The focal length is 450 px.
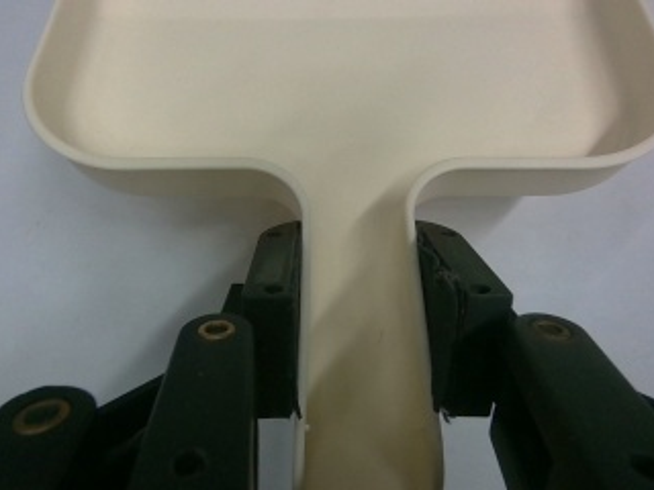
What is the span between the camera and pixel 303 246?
0.092 meters

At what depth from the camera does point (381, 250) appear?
0.106 m

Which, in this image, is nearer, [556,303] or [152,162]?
[152,162]

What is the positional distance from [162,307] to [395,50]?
0.370 feet

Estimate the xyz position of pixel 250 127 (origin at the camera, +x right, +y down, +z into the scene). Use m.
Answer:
(-0.022, -0.034, 0.126)

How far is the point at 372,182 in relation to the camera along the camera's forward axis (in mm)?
118

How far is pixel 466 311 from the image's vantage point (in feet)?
0.235

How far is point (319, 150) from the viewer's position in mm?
123

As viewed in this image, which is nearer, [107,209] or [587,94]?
[587,94]

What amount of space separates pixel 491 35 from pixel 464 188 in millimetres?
65

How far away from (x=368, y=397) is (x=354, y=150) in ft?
0.216

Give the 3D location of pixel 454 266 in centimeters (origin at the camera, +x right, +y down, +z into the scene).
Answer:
(2.3, 0.4, 8.0)

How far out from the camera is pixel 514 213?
0.157 m

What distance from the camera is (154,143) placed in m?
0.123

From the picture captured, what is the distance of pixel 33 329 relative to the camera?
145 mm

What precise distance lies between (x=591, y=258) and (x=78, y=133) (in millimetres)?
164

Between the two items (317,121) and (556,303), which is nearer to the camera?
(317,121)

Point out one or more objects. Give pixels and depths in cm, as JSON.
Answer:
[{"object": "dustpan", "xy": [352, 92], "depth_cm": 13.3}]
